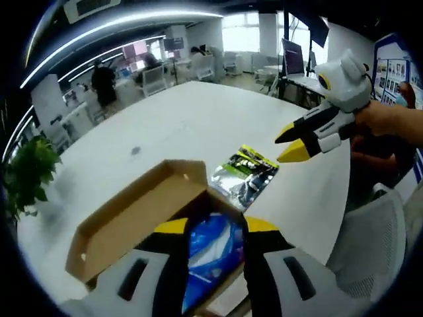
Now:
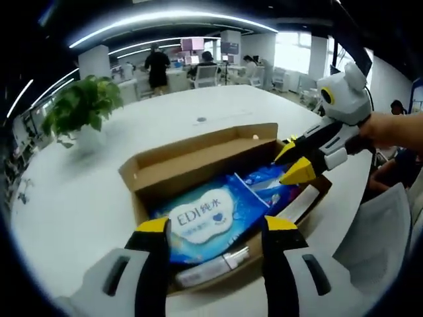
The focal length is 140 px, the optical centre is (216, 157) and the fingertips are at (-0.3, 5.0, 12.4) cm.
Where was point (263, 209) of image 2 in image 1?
[203, 286]
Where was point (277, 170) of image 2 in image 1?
[219, 224]
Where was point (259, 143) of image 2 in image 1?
[188, 199]
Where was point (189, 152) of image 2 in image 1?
[122, 211]
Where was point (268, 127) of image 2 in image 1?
[195, 167]
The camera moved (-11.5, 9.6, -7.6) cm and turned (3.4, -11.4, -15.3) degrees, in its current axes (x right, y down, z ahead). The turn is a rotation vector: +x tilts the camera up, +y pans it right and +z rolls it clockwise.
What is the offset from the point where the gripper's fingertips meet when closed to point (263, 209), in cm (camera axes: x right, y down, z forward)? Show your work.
In image 1: (203, 286)
Lens distortion: too large to triangulate
Depth ≈ 20.6 cm
Right of the camera ≈ 7.5 cm
Down from the camera ≈ 8.3 cm
Offset = (right, down, depth) − fingertips = (7.5, 8.3, 20.6) − (-0.3, 5.0, 12.4) = (7.8, 3.3, 8.2) cm
Would closing now pinch that exact spot? no
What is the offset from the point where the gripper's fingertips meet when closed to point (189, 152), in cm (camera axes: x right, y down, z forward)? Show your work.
In image 1: (122, 211)
Lens distortion: too large to triangulate
Depth ≈ 36.2 cm
Right of the camera ≈ -7.2 cm
Down from the camera ≈ -1.2 cm
Offset = (right, down, depth) − fingertips = (-7.2, -1.2, 36.2) − (-0.3, 5.0, 12.4) = (-6.9, -6.2, 23.8) cm
Would closing now pinch that exact spot? no
